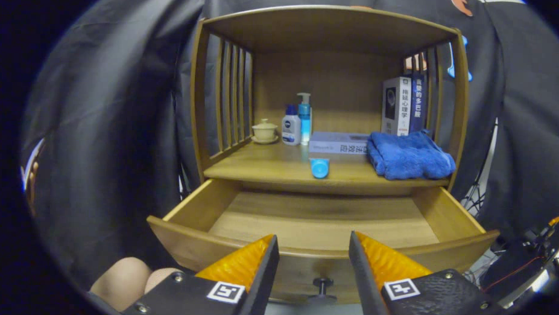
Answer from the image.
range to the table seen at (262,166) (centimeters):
44.0
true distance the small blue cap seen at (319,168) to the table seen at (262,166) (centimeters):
14.0
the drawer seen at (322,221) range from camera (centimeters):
41.3
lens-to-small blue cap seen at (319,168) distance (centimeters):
35.3
